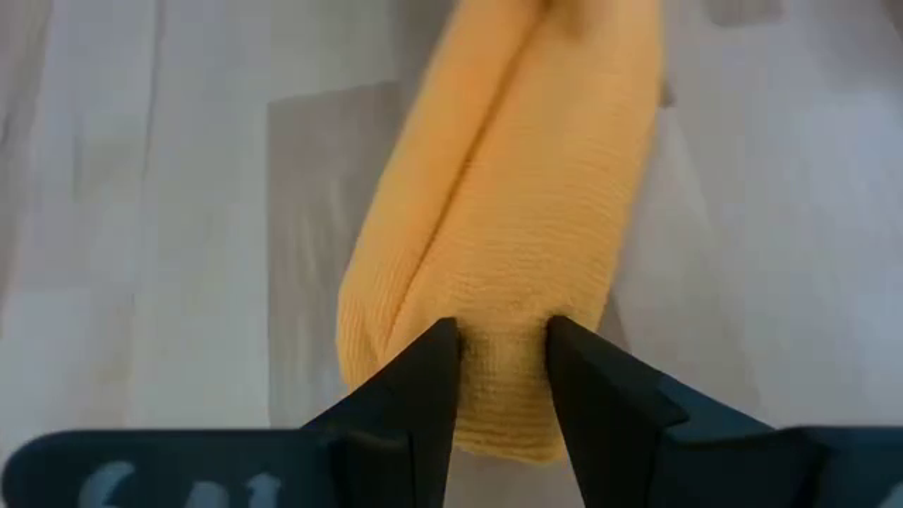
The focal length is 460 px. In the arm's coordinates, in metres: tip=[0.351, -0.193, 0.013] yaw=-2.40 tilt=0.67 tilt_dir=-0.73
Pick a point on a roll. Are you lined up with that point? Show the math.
Roll: at (522, 212)
Where the gripper would land if lowered straight down: (497, 338)
Error right in the picture: about 0.007 m
Error up in the picture: about 0.031 m
Picture right, in the arm's axes = (cos(yaw), sin(yaw)) = (cos(-2.40), sin(-2.40)) = (-0.737, -0.675)
Picture up, in the arm's axes = (-sin(yaw), cos(yaw)) = (0.675, -0.737)
Move = error right * picture right + error up * picture up = 0.007 * (-0.737, -0.675) + 0.031 * (0.675, -0.737) = (0.016, -0.028) m
New position = tip + move = (0.351, -0.193) + (0.016, -0.028) = (0.367, -0.221) m
Length of the move = sqrt(0.016^2 + (-0.028)^2) = 0.032 m
Lined up (within 0.02 m)? 0.032 >= 0.02, so no
